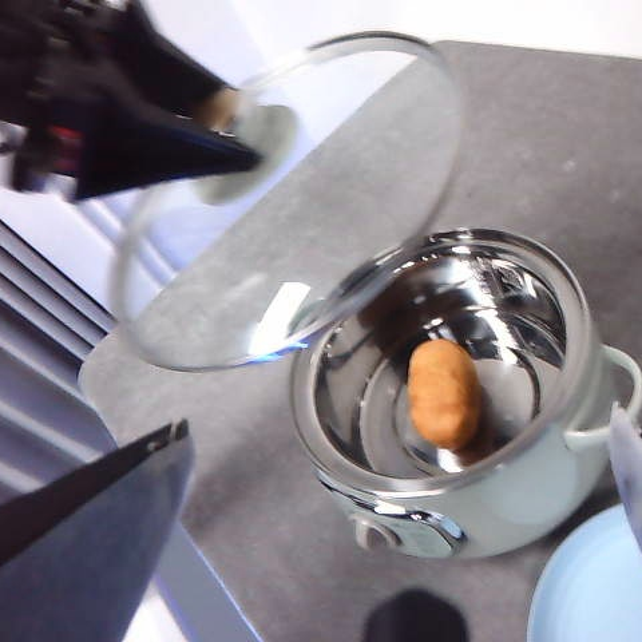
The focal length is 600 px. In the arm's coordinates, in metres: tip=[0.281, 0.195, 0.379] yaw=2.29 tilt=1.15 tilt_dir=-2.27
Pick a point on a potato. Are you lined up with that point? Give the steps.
Potato: pixel (444, 393)
Spot straight below the gripper: below the picture
Error right in the picture ≈ -0.052 m
Error up in the picture ≈ 0.201 m
Picture right, in the arm's axes = (cos(yaw), sin(yaw)) = (cos(2.29), sin(2.29)) = (-0.659, 0.752)
Picture up, in the arm's axes = (-sin(yaw), cos(yaw)) = (-0.752, -0.659)
Move = error right * picture right + error up * picture up = -0.052 * (-0.659, 0.752) + 0.201 * (-0.752, -0.659) = (-0.117, -0.172) m
Target = tip + move = (0.281, 0.195) + (-0.117, -0.172) = (0.164, 0.023) m
Length of the move = sqrt((-0.117)^2 + (-0.172)^2) = 0.208 m
Lined up (within 0.02 m)? 0.208 >= 0.02, so no
